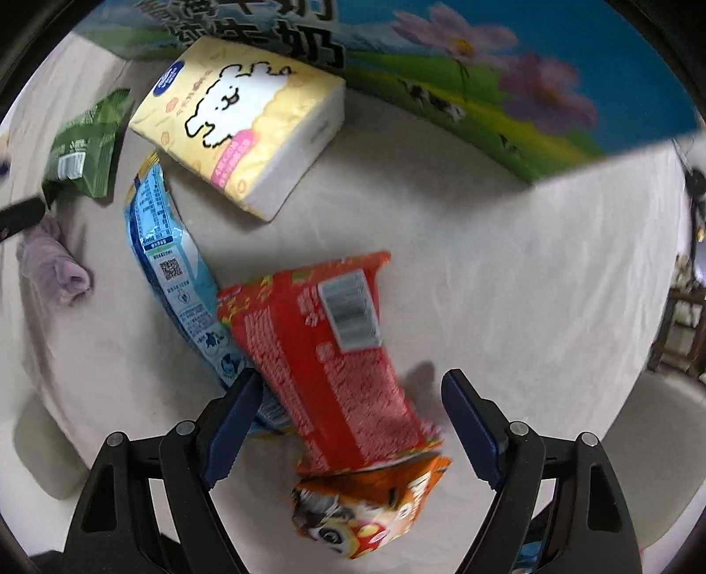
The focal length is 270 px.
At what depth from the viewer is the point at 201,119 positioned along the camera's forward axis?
77mm

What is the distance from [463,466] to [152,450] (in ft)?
0.50

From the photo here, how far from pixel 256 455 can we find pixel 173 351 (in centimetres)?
7.2

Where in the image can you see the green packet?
(84,148)

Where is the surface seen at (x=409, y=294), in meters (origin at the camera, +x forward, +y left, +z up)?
(0.114, -0.024, 0.001)

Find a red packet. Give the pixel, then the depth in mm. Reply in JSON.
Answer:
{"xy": [327, 353], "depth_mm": 92}

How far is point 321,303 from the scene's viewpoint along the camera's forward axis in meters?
0.09

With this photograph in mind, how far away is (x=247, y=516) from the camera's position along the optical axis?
135mm

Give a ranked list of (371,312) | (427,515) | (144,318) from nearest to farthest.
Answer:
(371,312) < (144,318) < (427,515)

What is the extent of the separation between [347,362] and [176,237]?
9.8 centimetres

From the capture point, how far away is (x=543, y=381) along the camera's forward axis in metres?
0.12

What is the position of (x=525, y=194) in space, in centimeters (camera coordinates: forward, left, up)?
(10.7, -8.4, 5.0)

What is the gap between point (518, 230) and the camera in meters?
0.11

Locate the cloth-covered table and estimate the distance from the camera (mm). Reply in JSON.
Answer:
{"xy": [508, 274], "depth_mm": 112}

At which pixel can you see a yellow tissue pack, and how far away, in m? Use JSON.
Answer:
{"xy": [243, 119], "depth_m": 0.078}

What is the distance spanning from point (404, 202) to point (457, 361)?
7.5 centimetres

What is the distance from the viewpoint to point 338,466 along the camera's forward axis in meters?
0.10

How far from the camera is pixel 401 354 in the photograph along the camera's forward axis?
117mm

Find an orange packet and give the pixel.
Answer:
(366, 508)

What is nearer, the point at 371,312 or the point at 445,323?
the point at 371,312

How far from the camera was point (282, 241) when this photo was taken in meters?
0.11

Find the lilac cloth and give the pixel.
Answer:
(53,263)
